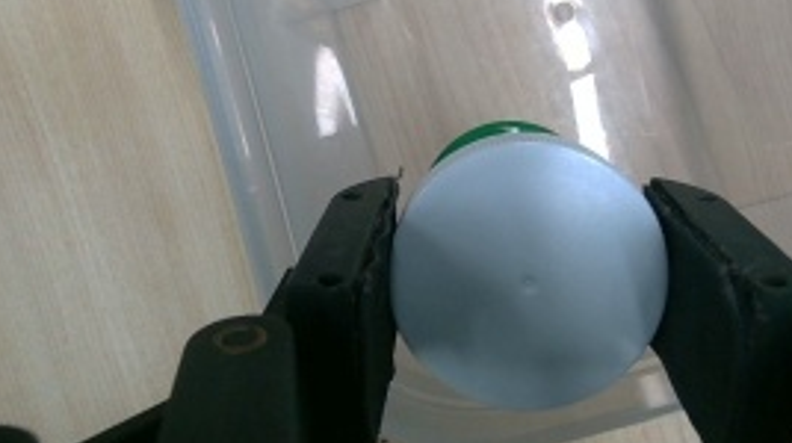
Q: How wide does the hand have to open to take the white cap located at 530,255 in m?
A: 0.037 meters
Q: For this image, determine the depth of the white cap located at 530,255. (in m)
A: 0.084 meters
